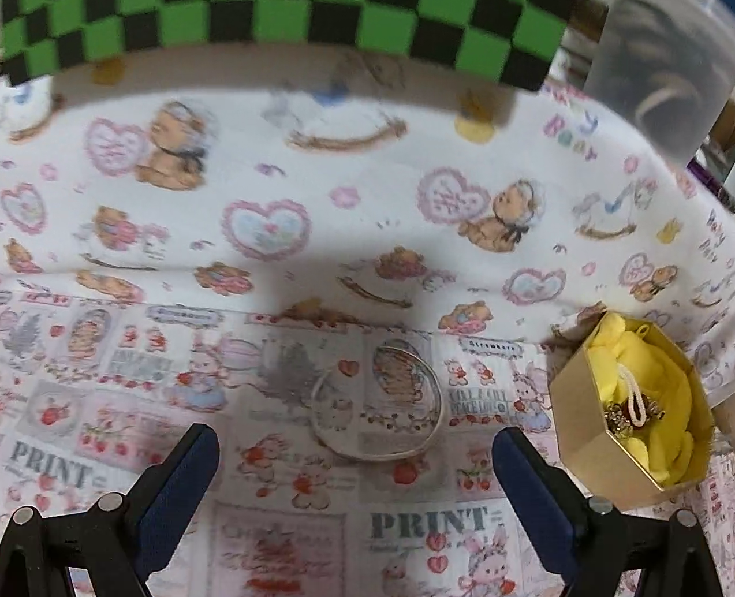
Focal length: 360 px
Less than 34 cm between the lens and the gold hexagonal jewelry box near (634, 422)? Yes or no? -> Yes
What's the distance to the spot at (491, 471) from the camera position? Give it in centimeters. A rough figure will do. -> 15 cm
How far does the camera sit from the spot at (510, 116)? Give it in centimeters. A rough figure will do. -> 11 cm
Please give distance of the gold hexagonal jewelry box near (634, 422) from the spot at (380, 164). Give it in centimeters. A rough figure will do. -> 19 cm
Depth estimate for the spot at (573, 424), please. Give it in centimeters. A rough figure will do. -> 16 cm
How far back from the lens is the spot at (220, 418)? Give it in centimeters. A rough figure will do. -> 14 cm
